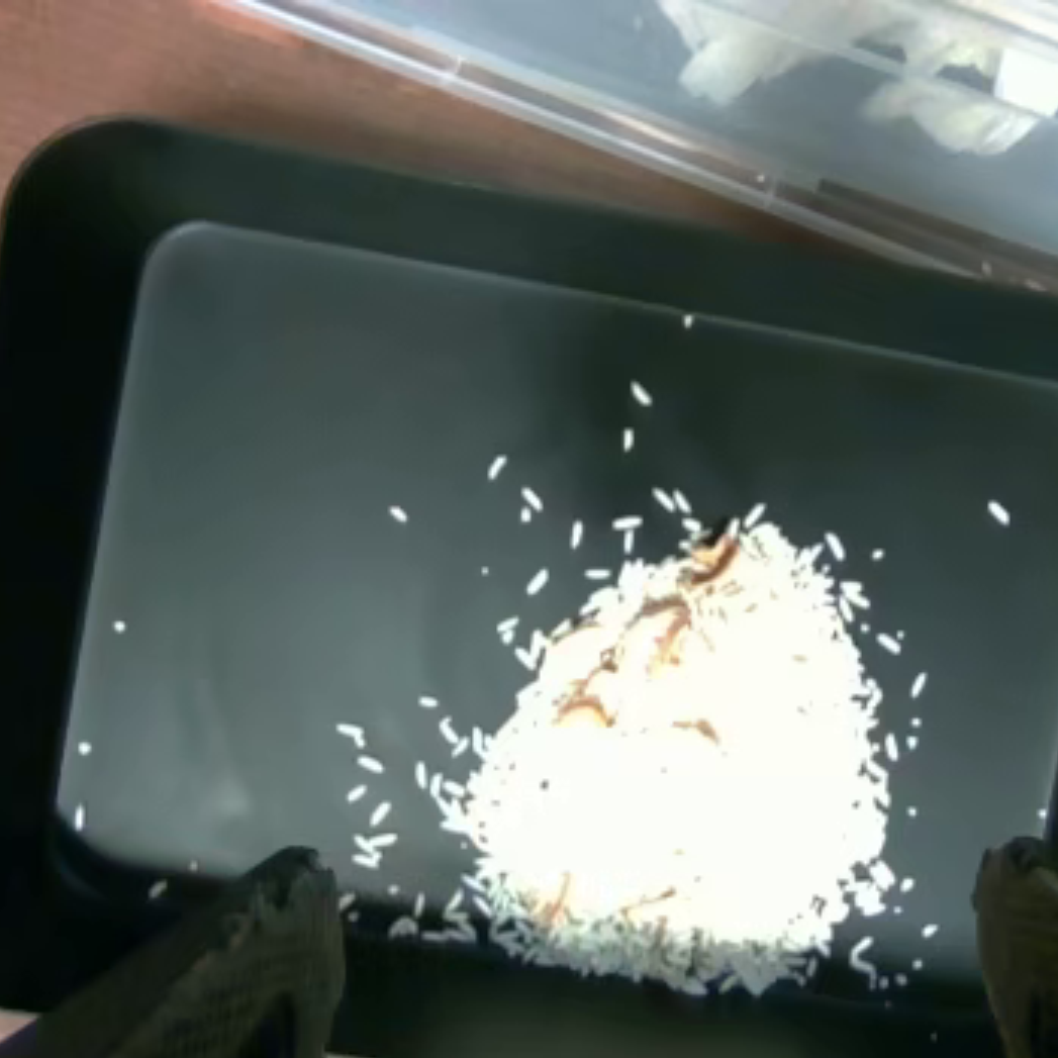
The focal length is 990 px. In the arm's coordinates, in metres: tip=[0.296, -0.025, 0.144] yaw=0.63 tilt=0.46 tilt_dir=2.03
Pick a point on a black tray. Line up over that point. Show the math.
Black tray: pixel (295, 328)
Going straight down, the gripper lands at: (593, 682)
Gap right in the picture ≈ -0.074 m
Gap up in the picture ≈ 0.086 m
Picture right, in the arm's axes = (cos(yaw), sin(yaw)) = (cos(0.63), sin(0.63)) = (0.808, 0.589)
Picture up, in the arm's axes = (-sin(yaw), cos(yaw)) = (-0.589, 0.808)
Move = gap right * picture right + gap up * picture up = -0.074 * (0.808, 0.589) + 0.086 * (-0.589, 0.808) = (-0.110, 0.026) m
Goal = tip + move = (0.296, -0.025) + (-0.110, 0.026) = (0.186, 0.001) m
Length of the move = sqrt((-0.110)^2 + 0.026^2) = 0.113 m
Lined up before moving (within 0.02 m)? 0.113 >= 0.02, so no
